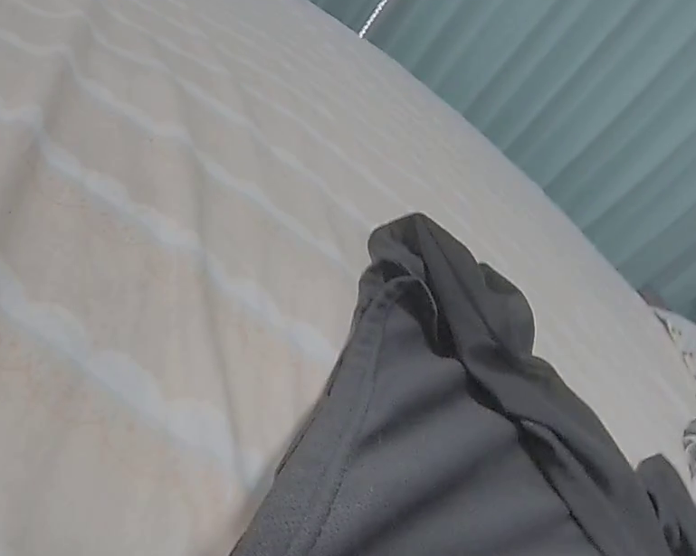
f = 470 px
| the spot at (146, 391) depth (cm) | 13.7 |
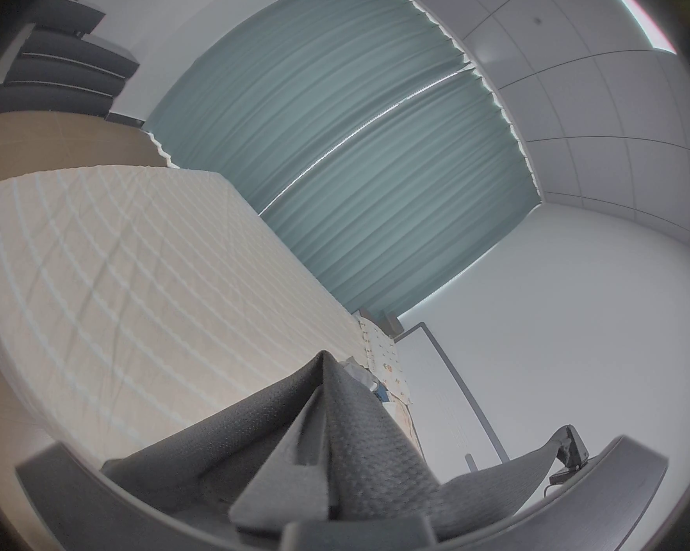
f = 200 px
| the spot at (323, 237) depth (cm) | 181.1 |
